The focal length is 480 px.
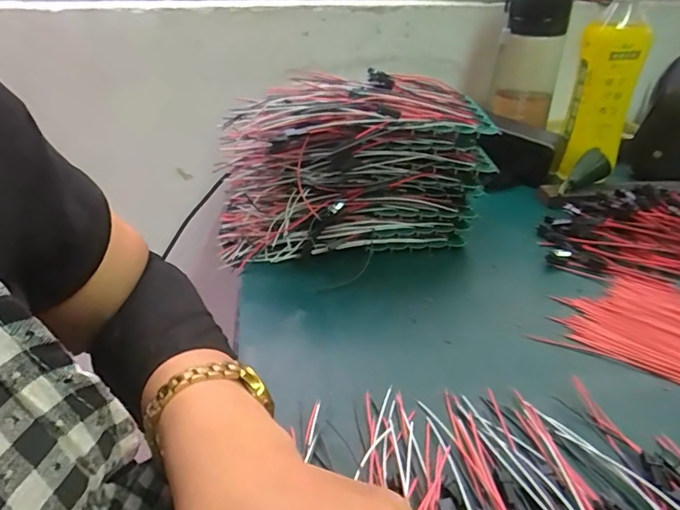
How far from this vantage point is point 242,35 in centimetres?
60.5

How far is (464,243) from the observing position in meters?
0.45

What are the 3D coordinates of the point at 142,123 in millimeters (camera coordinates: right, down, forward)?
(-270, -181, 649)

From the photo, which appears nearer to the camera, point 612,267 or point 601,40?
point 612,267

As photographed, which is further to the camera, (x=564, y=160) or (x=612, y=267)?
(x=564, y=160)

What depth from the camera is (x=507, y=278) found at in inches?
16.02

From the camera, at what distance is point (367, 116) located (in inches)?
14.75

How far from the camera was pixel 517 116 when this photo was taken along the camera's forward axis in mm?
610

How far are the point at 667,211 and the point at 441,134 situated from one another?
0.759 feet

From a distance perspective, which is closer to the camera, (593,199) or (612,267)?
(612,267)

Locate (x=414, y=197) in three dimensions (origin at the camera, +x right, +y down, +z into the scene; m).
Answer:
(0.067, -0.052, 0.427)

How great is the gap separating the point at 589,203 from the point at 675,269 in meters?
0.10

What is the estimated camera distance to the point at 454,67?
63.5cm

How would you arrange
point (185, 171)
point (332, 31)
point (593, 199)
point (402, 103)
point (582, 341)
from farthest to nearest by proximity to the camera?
point (185, 171), point (332, 31), point (593, 199), point (402, 103), point (582, 341)

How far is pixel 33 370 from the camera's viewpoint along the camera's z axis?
0.436ft

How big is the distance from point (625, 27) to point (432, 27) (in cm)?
22.8

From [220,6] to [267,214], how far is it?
33.7cm

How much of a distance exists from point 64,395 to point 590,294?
36.9 centimetres

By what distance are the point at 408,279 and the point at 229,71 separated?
400 mm

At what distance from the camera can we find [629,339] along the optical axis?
0.34 m

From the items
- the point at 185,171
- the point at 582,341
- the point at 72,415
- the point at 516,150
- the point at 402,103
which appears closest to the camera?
the point at 72,415

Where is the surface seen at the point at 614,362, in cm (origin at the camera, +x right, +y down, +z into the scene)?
(18.4, 7.2, 32.0)

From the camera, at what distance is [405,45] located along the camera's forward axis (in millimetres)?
629
